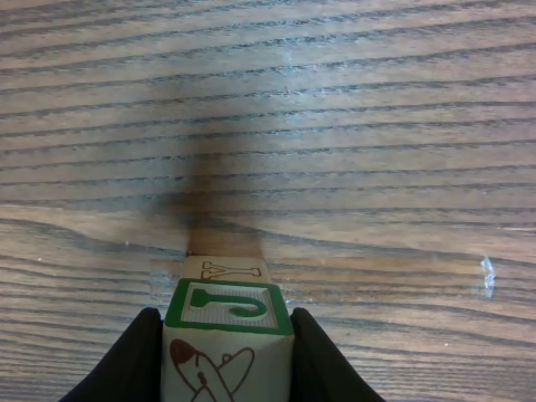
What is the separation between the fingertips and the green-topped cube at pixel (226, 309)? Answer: Roughly 9 millimeters.
